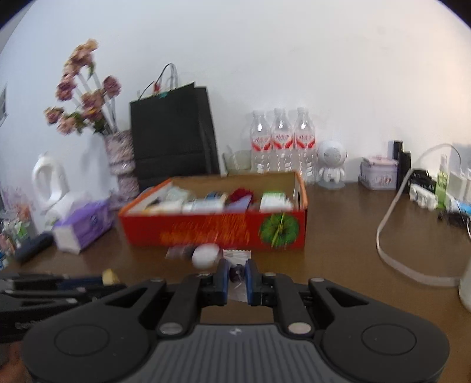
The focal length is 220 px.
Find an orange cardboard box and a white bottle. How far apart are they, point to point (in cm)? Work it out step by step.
Orange cardboard box: pixel (247, 230), depth ≈ 32.2 cm
White bottle: pixel (282, 130), depth ≈ 57.8 cm
Offset across the image ≈ 28.0 cm
Depth offset = 57.8 - 32.2 = 25.6 cm
Straight-line distance = √(offset across the image² + depth offset²) = √(28.0² + 25.6²) = 37.9 cm
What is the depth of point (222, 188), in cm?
54.3
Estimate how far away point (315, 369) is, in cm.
3.9
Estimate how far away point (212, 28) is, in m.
0.515
